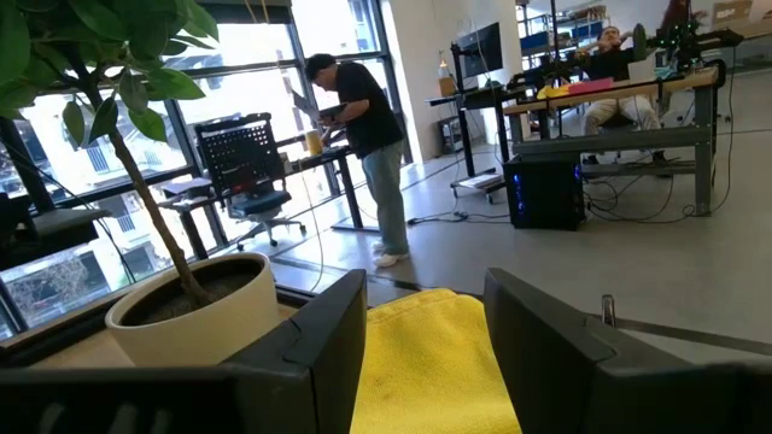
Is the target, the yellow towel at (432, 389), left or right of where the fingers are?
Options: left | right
right
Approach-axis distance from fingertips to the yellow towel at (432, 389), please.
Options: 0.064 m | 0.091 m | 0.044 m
0.091 m
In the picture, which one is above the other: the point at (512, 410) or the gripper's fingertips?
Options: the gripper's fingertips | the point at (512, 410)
the gripper's fingertips
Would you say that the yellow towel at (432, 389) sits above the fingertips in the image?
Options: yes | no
no
